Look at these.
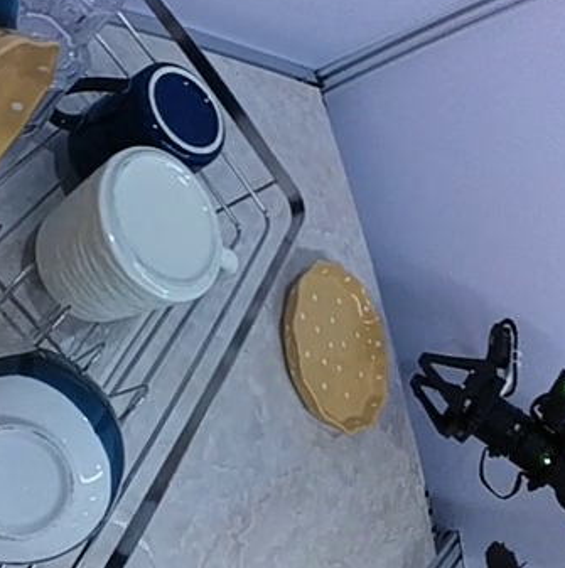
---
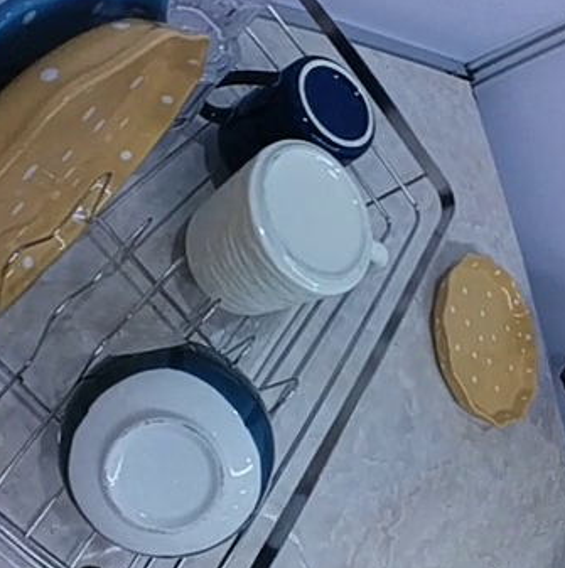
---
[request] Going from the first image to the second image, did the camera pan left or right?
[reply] left
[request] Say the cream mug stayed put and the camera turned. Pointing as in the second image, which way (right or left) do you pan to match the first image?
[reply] right
